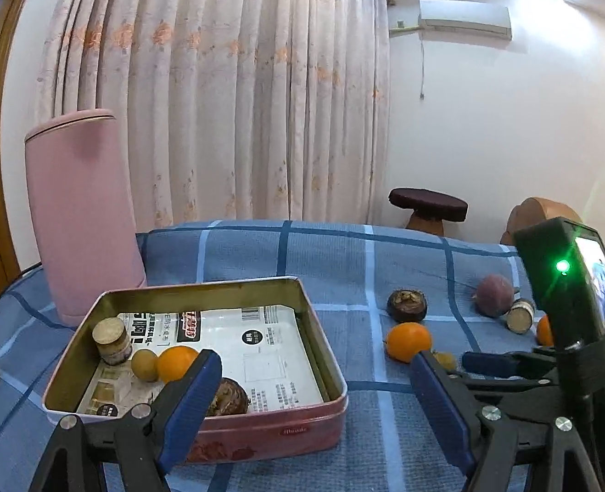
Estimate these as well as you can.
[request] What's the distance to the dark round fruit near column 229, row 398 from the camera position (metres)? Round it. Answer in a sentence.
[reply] The dark round fruit near column 229, row 398 has a depth from the camera of 0.16 metres.
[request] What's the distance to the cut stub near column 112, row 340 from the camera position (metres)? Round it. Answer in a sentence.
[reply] The cut stub near column 112, row 340 has a depth from the camera of 0.19 metres.
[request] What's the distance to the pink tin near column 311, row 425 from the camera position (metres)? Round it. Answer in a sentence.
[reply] The pink tin near column 311, row 425 has a depth from the camera of 0.13 metres.
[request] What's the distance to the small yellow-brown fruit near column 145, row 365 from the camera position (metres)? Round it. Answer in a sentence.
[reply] The small yellow-brown fruit near column 145, row 365 has a depth from the camera of 0.18 metres.
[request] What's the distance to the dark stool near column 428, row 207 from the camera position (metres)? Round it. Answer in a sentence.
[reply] The dark stool near column 428, row 207 has a depth from the camera of 1.84 metres.
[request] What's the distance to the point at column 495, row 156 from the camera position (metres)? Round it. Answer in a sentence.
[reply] The point at column 495, row 156 has a depth from the camera of 1.90 metres.
